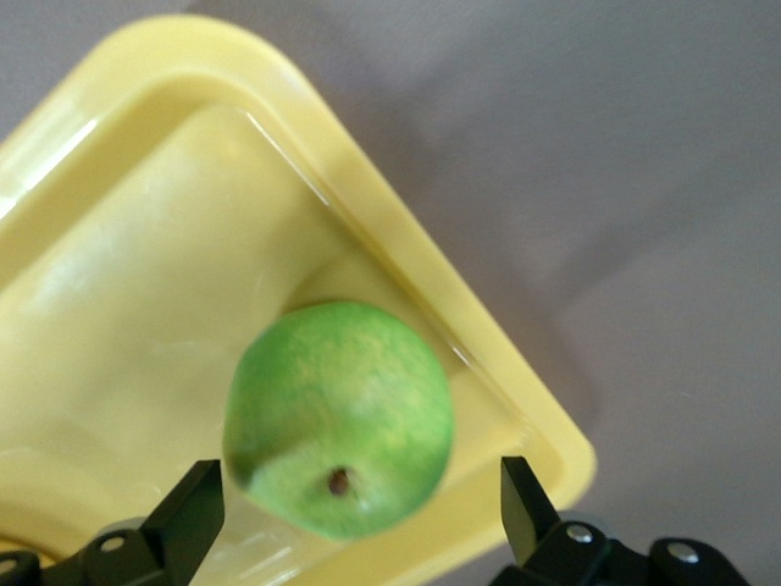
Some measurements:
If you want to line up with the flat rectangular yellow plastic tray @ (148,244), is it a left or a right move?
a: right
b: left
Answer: b
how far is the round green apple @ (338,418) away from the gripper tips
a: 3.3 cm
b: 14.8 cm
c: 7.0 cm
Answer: a
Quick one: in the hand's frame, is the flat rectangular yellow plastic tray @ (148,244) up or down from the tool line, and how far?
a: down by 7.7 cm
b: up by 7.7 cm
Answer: b
